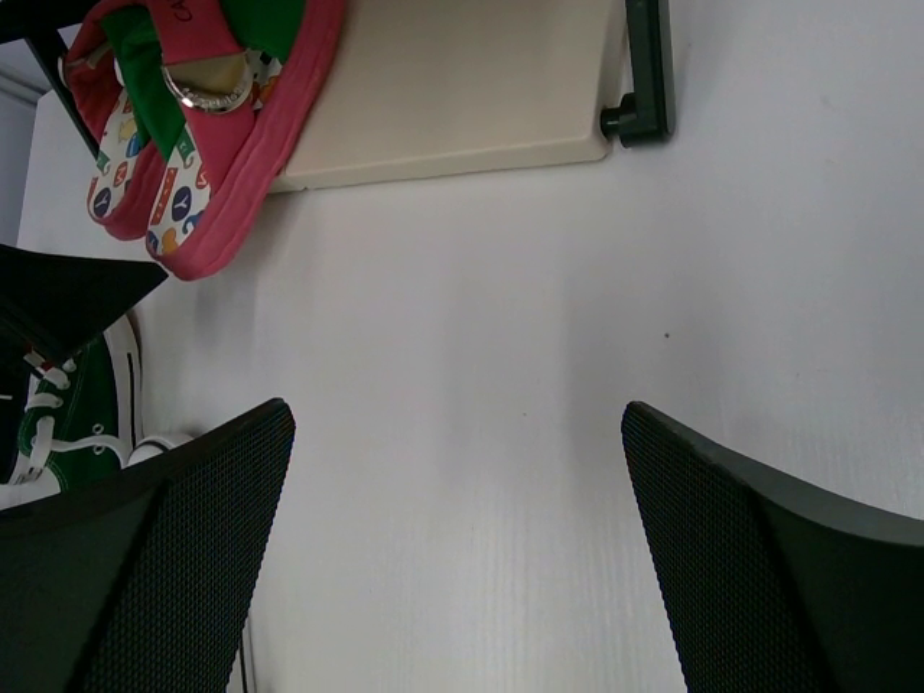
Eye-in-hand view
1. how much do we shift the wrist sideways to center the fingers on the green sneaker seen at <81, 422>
30.6 centimeters to the left, roughly.
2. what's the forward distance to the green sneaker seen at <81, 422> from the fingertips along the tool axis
About 15.9 centimeters along the axis.
